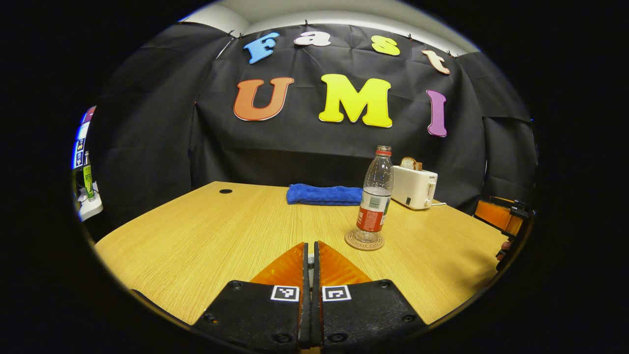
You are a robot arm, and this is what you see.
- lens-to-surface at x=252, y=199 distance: 484 mm
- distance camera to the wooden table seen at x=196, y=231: 239 mm
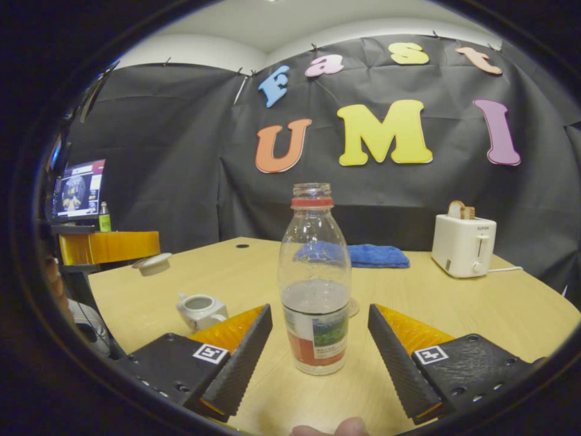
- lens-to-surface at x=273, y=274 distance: 482 mm
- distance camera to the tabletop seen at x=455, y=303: 239 mm
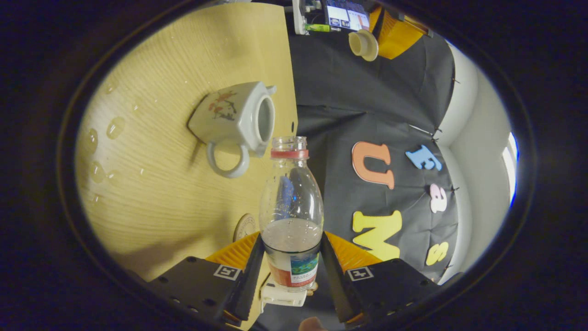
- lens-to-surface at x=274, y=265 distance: 116 mm
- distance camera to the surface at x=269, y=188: 110 mm
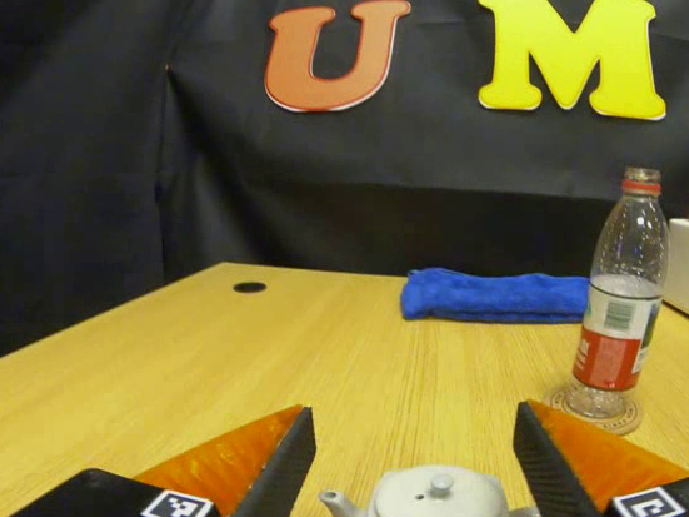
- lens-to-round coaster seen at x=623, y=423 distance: 224 mm
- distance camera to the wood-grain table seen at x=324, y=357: 385 mm
